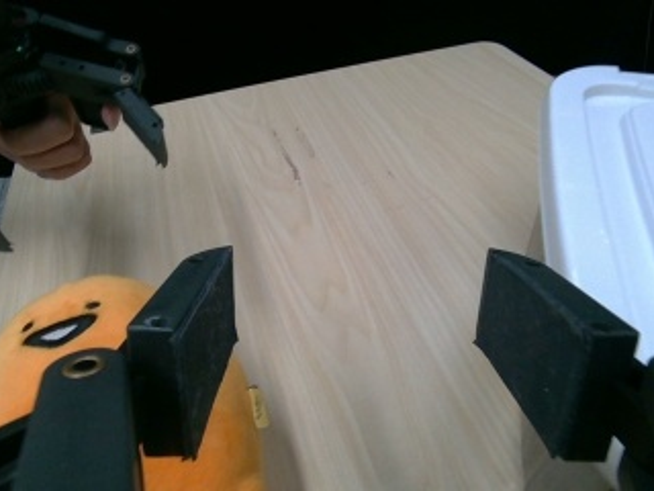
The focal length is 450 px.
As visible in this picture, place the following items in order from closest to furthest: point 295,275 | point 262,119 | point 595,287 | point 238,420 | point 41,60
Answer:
1. point 595,287
2. point 238,420
3. point 41,60
4. point 295,275
5. point 262,119

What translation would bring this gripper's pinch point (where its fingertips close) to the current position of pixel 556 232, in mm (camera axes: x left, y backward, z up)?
(-80, -55, 11)

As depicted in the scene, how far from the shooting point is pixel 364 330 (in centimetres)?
29.2

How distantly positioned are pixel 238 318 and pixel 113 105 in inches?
6.01

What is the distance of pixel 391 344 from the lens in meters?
0.285

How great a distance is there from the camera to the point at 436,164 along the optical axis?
416 millimetres

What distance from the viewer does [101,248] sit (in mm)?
353

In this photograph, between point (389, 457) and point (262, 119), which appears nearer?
point (389, 457)

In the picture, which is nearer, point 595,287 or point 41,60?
point 595,287

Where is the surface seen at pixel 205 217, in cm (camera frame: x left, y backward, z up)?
(10.4, -37.5, 2.3)

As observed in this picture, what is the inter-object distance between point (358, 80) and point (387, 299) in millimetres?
330

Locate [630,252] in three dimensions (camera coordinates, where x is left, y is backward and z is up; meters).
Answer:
(-0.104, -0.155, -0.002)

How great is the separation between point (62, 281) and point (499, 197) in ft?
1.172

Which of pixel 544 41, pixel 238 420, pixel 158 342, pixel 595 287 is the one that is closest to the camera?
pixel 158 342

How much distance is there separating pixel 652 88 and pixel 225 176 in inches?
12.60

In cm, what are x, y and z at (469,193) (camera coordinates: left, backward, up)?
(-12.2, -38.6, 4.5)

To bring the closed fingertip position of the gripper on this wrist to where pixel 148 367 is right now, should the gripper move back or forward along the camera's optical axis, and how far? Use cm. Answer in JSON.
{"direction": "back", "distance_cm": 4.6}

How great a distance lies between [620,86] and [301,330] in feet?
0.751

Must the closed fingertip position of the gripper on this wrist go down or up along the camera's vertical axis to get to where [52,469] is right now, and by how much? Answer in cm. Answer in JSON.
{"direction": "down", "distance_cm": 1.7}

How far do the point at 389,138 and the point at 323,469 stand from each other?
31.9cm

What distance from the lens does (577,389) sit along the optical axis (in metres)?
0.070

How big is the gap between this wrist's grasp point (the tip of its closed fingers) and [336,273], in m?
0.216

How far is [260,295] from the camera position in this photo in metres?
0.315

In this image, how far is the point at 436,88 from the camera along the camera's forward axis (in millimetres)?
518

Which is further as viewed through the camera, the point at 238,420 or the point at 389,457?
the point at 389,457

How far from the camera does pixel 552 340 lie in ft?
0.249

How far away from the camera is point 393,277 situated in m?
0.323
